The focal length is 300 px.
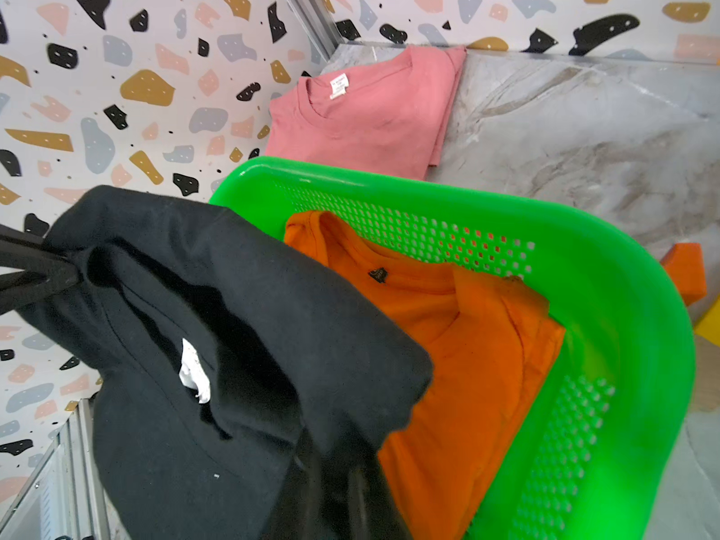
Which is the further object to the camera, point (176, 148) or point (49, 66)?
point (176, 148)

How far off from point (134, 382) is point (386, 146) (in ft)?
1.017

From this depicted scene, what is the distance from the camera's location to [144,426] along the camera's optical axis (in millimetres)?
180

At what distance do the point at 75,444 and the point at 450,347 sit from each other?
62.3cm

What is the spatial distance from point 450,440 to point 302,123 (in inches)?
15.61

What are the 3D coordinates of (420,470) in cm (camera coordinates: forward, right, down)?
(19.9, 3.8, 12.0)

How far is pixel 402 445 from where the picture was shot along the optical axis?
0.684ft

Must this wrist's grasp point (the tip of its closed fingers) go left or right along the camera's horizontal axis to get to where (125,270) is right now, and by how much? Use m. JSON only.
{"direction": "left", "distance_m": 0.121}

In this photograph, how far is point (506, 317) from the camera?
0.664ft

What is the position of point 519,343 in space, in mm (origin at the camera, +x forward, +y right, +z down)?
(196, 97, 42)

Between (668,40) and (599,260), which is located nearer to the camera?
(599,260)

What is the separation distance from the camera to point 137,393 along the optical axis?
0.595 feet

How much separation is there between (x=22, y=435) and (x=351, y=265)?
2.106 feet

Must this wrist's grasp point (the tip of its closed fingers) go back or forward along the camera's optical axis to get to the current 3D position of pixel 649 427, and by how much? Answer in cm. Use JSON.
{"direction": "forward", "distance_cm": 3.2}

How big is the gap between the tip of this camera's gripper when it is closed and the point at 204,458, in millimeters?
119

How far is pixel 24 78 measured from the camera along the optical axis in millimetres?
304

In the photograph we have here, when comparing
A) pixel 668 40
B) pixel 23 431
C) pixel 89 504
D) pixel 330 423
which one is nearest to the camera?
pixel 330 423

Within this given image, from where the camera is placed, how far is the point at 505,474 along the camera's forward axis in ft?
0.648

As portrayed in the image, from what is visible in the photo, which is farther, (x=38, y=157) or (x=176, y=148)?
(x=176, y=148)

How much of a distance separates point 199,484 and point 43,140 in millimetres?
429

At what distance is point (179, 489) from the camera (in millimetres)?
168

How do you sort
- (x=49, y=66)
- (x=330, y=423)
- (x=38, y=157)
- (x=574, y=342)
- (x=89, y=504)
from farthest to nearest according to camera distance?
(x=89, y=504) > (x=38, y=157) > (x=49, y=66) > (x=574, y=342) > (x=330, y=423)

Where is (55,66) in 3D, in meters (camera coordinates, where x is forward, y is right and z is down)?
(0.315, -0.350, -0.218)

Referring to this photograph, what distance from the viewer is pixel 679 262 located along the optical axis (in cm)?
19.2

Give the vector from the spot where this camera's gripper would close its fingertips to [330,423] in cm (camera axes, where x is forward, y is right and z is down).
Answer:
(-1.4, -0.1, -1.1)

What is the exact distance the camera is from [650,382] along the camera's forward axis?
0.430 ft

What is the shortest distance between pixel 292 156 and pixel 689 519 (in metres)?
0.456
